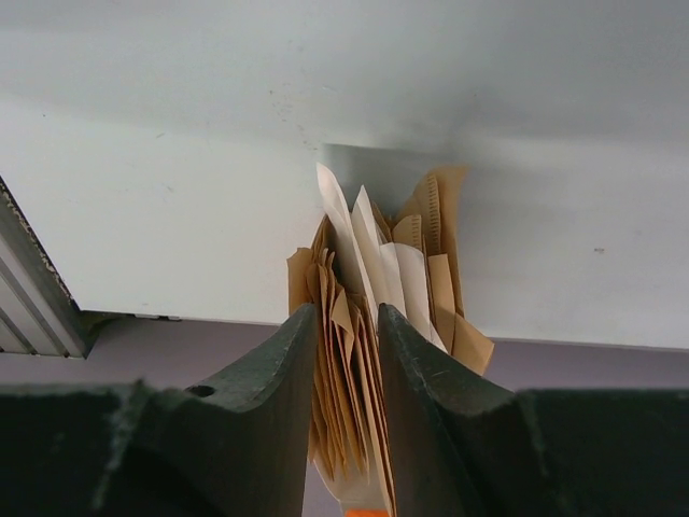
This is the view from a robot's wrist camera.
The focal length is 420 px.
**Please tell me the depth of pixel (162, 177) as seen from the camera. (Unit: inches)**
Maybe 9.7 in.

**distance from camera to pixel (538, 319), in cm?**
Its depth is about 33.3 cm.

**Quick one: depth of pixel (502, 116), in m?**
Somewhere near 0.212 m.

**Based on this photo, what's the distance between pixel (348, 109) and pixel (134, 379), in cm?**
roughly 31.0 cm

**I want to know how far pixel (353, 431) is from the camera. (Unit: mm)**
That's 217 mm.

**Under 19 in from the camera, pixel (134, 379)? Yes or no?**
yes

